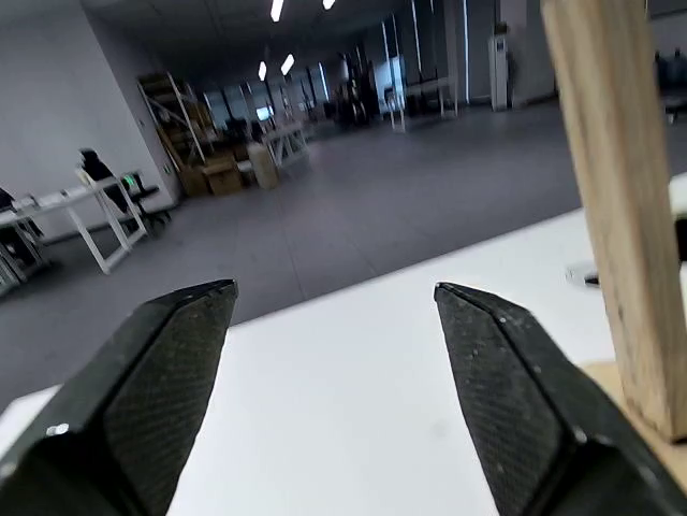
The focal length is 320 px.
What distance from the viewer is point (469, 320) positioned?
3.06 inches

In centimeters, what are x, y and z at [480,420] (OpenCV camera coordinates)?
(3.1, 3.3, 7.3)

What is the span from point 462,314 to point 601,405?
0.035 m

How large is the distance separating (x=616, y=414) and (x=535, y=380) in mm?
11

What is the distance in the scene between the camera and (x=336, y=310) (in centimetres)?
39.9

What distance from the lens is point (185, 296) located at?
0.077 meters

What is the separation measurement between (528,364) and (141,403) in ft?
0.225

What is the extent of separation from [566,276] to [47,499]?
1.409 ft

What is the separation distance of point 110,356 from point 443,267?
41.2 centimetres

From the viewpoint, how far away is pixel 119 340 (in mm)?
62

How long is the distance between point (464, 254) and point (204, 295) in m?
0.416

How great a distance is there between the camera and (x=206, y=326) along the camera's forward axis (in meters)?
0.082

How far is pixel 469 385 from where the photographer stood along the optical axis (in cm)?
7.8

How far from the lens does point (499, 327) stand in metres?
0.066

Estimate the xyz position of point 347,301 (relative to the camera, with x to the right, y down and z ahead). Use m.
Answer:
(0.005, 0.033, 0.408)

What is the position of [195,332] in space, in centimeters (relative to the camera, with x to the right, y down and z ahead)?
(-3.5, 1.4, 7.7)

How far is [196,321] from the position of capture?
0.254ft

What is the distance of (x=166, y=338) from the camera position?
6.5 centimetres
